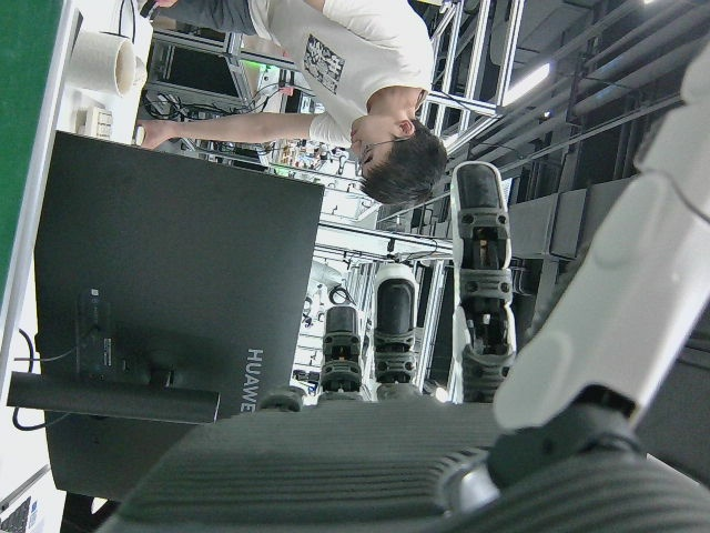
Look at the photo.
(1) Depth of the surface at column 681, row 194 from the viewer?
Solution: About 2.7 in
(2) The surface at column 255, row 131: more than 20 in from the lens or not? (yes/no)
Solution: Yes
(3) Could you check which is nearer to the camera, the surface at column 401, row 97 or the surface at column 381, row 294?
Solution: The surface at column 381, row 294
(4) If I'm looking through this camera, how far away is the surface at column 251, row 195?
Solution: About 22.4 in
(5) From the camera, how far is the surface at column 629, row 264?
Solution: About 2.8 in
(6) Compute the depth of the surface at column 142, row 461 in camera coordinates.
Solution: About 28.5 in
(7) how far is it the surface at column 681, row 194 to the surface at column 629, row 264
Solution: About 0.5 in
